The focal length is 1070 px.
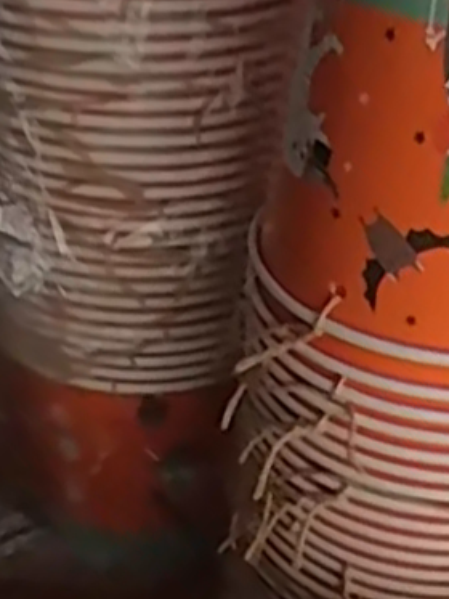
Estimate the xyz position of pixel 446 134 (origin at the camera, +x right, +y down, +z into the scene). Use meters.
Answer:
(0.068, -0.050, 0.330)

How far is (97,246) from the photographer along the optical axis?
19.18 inches

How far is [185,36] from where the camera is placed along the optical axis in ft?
1.45

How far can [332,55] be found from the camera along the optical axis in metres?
0.35

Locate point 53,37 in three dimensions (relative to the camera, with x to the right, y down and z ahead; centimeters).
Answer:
(-6.8, -10.3, 44.1)

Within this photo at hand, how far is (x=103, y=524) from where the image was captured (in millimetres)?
583

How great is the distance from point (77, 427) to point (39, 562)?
0.09m

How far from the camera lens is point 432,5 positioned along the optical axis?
31.6 cm

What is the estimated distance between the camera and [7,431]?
542mm

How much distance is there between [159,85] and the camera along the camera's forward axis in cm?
44.7

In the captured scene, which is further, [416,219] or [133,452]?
[133,452]

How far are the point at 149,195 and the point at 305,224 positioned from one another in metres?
0.12

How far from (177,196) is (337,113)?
0.464ft

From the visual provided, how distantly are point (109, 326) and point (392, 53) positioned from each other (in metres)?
0.22

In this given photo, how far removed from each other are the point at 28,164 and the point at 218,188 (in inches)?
3.27

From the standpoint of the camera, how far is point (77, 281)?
0.49 meters

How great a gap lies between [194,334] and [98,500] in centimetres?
12.4

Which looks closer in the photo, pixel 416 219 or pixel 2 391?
pixel 416 219

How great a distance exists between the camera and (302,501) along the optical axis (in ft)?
1.38

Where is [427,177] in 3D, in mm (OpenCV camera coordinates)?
(63, -38, 337)
